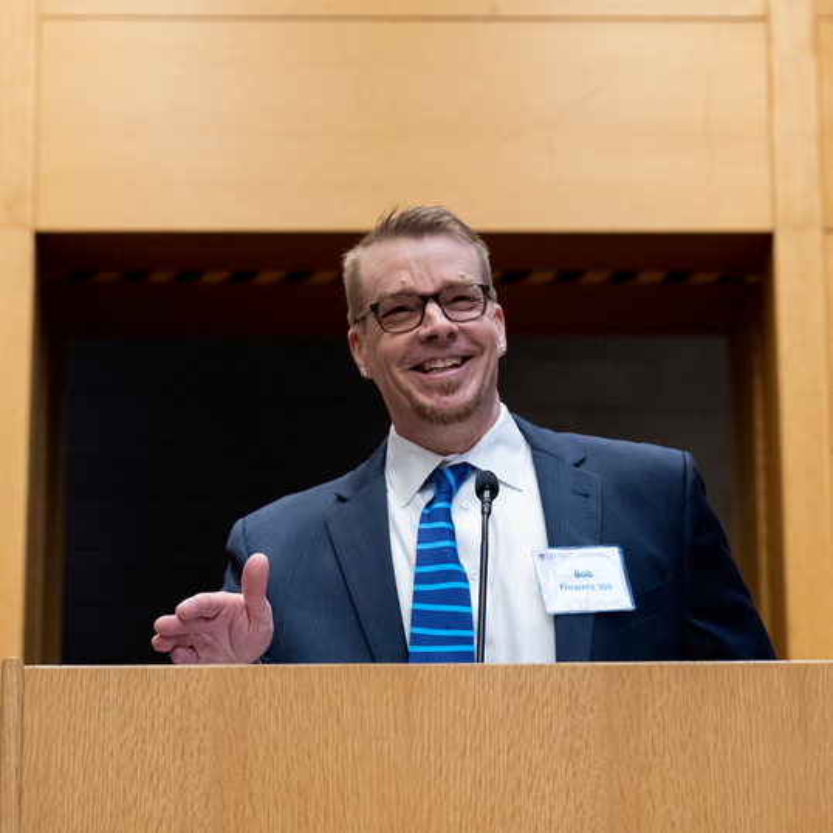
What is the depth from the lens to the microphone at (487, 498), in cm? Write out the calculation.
Edge pixels: (483, 470), (483, 662)
True span across the view ≈ 16.3 cm
Span in pixels = 662 - 470 = 192 px
Focal length ≈ 2550 px
Depth = focal length × true span / span in pixels = 2550 × 16.3 / 192 = 216.5 cm
